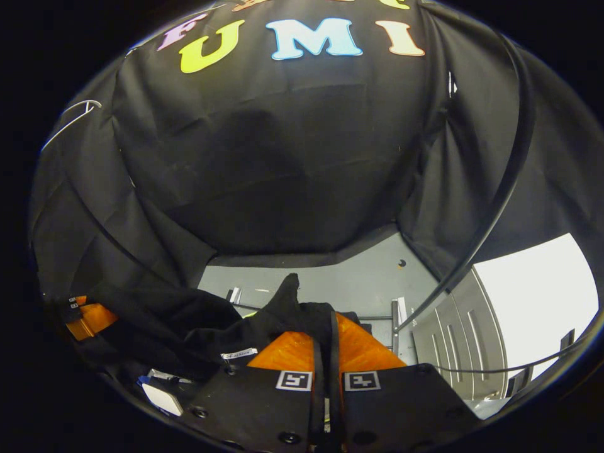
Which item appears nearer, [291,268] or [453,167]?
[453,167]

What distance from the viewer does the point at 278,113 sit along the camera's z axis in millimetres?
620

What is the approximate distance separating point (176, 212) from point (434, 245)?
139.6 centimetres

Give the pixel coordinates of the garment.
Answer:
(218, 327)

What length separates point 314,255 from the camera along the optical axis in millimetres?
1160

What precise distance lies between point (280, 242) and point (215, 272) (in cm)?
49.1

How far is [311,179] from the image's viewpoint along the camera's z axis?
32.35 inches

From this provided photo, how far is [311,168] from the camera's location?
78.7 centimetres

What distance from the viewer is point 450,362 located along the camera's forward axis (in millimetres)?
321

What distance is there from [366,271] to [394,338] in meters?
0.45

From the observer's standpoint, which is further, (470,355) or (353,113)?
(353,113)

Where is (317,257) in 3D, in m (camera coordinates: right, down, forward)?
(0.088, 0.205, 1.148)

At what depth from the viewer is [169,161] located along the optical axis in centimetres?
71.5

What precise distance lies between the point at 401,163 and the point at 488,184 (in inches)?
17.29

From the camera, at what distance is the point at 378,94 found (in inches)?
23.17

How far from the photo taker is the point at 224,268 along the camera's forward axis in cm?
116.5

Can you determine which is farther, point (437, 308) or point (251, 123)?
point (251, 123)

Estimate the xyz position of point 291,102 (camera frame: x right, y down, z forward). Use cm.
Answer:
(-5.4, -50.7, 59.9)
